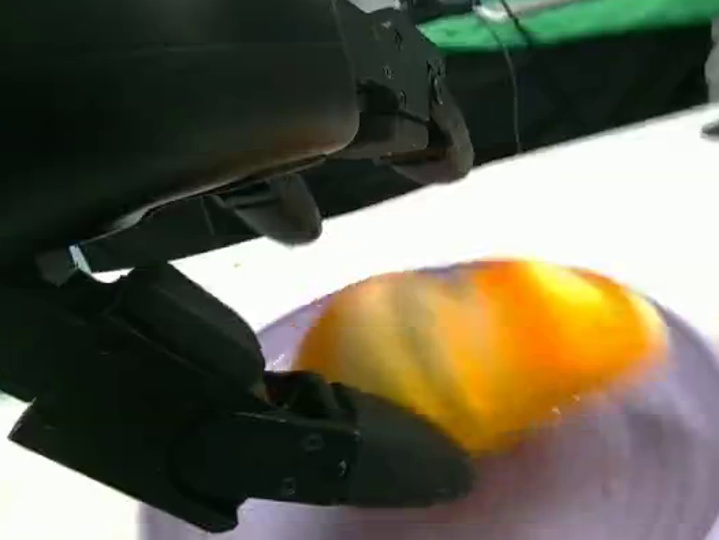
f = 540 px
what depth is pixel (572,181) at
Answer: Estimated at 41.2cm.
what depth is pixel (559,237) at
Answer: Estimated at 33.1cm.
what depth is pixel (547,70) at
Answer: Estimated at 71.8cm.
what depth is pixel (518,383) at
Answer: Estimated at 13.7cm.
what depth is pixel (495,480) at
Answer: Estimated at 17.7cm.
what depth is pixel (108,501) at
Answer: Estimated at 22.0cm.
